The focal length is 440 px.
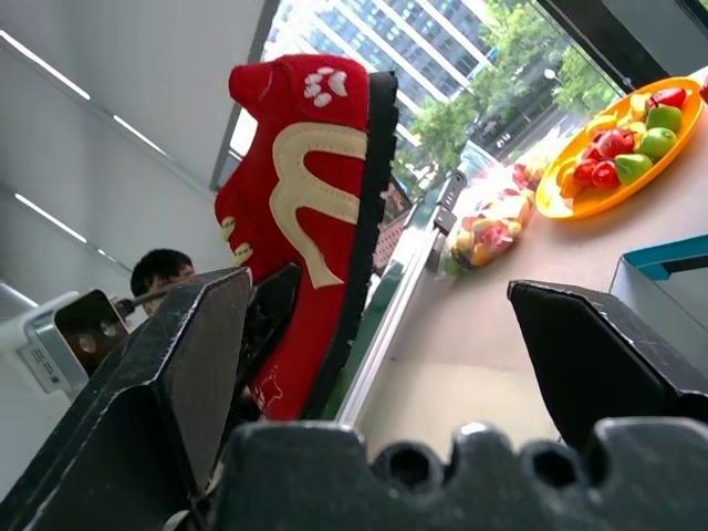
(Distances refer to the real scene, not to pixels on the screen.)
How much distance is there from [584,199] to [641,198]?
6.2cm

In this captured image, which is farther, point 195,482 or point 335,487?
point 195,482

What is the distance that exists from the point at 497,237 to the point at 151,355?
0.492 meters

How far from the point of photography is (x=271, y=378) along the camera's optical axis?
18.3 cm

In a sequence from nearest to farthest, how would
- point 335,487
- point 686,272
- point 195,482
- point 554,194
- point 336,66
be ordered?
point 335,487 < point 195,482 < point 336,66 < point 686,272 < point 554,194

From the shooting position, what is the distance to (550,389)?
0.086 metres

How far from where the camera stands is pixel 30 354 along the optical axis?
0.187 m

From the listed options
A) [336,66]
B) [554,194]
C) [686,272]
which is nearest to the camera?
[336,66]

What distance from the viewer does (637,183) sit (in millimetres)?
377

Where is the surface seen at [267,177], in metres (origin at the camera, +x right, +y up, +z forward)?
(-0.031, 0.034, 0.168)

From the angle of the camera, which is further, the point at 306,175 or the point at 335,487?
the point at 306,175

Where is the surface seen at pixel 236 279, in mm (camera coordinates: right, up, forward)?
(-23, -3, 92)

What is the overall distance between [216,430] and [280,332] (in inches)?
4.20

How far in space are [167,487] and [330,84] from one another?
0.437 ft

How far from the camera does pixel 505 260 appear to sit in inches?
20.26

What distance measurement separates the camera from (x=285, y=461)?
0.158ft

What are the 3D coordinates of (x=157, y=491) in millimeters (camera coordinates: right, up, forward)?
(-28, -33, 64)

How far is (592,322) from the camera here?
7.2cm

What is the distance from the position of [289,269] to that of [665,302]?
21.7 centimetres

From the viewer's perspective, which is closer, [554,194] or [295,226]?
[295,226]

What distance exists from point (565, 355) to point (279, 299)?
12.5 centimetres

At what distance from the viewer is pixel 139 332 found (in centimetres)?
6.6

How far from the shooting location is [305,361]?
17.8 cm
